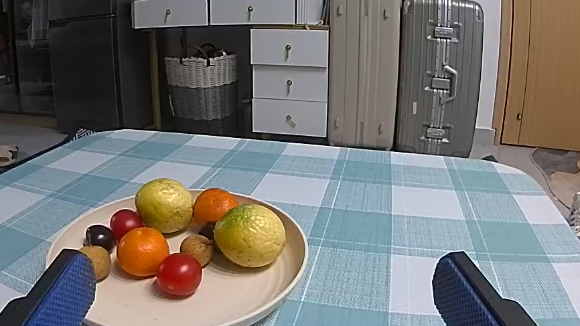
Measured across, the red tomato located at 179,272 comes to 3 cm.
Weighing the dark fruit located at 98,236 against the red tomato located at 179,272 for camera distance, the nearer is the red tomato.
The range from the camera to the woven basket located at 202,82 is 190 cm.
Judging by eye, the cream plate located at 232,297 is 27 cm from the camera.
The direct distance between the cream plate located at 232,297 and the woven basket located at 202,82 works out to 169 cm.
